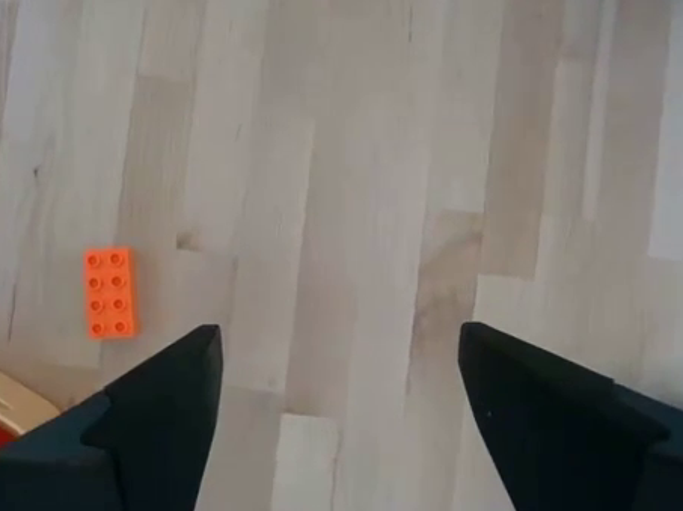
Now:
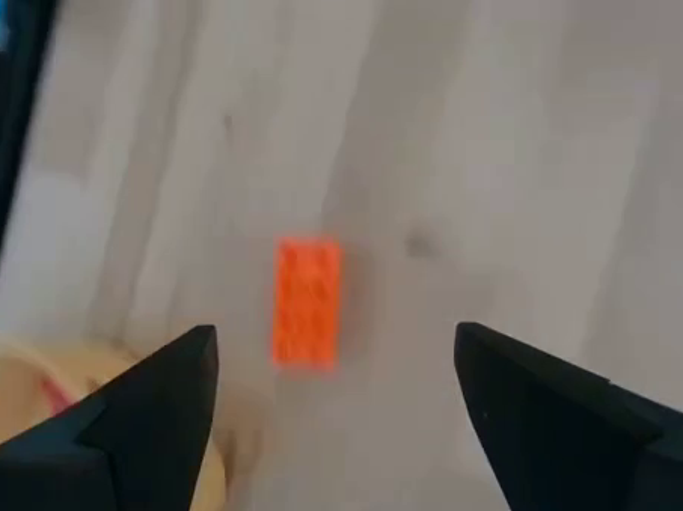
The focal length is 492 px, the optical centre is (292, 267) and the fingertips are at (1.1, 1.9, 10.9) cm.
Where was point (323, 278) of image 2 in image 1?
[120, 273]
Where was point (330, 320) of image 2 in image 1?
[129, 302]
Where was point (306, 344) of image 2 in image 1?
[114, 322]
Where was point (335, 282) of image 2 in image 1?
[129, 275]
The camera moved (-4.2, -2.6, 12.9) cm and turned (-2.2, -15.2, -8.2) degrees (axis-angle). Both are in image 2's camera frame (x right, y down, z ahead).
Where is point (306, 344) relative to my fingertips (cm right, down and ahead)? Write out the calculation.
In image 1: (114, 322)
Lens distortion: small
With the camera's turn undone = (114, 322) rotated by (2.2, 15.2, 8.2) degrees = (247, 285)
Parallax in x = 247 - 306 = -59 px
Pixels from centre = 247 - 292 = -45 px
Depth = (focal length * move right - pixels from centre * move ahead) / parallax = (492 * (-4.2) - (-45) * 12.9) / (-59) = (-2066.4 - (-580.5)) / (-59) = -1485.9 / (-59) = 25.2 cm
Right of the camera = (x - centre x) * depth / focal length = (306 - 292) * 25.2 / 492 = 0.7 cm
Down from the camera = (y - centre y) * depth / focal length = (344 - 267) * 25.2 / 492 = 3.9 cm
From the fingertips = (right, down, depth) - fingertips = (0.7, 3.9, 25.2) - (1.1, 1.9, 10.9) = (-0.4, 2.0, 14.3) cm
Between the fingers? no
